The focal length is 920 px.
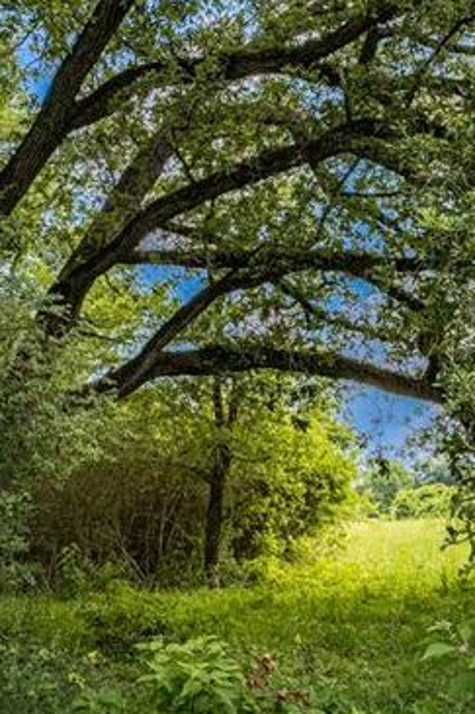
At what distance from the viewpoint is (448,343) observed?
394 centimetres

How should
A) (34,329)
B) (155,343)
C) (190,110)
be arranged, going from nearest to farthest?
(34,329)
(190,110)
(155,343)

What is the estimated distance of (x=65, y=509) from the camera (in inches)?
590

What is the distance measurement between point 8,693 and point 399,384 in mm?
4990

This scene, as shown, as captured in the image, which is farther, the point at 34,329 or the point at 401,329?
the point at 401,329

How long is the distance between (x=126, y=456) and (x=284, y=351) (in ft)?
19.2

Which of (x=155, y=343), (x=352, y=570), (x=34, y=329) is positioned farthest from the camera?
(x=352, y=570)

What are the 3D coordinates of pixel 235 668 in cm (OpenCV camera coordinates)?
(-1, 165, 522)

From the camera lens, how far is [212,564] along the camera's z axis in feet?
49.1

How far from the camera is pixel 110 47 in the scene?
814cm

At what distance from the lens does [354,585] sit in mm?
13234

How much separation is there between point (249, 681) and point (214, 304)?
202 inches

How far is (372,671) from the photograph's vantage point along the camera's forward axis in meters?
6.79

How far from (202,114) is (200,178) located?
1020mm

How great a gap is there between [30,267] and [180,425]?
4.83 metres

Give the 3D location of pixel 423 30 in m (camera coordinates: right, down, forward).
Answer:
(1.46, -2.57, 6.96)

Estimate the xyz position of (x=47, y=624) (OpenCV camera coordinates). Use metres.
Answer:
(-1.98, 2.75, 10.05)

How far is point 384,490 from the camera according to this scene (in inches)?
556

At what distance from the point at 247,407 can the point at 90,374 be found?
512 centimetres

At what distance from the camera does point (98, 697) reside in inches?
211

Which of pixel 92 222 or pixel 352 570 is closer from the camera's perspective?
pixel 92 222

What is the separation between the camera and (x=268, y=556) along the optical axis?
1568cm

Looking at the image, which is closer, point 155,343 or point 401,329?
point 401,329
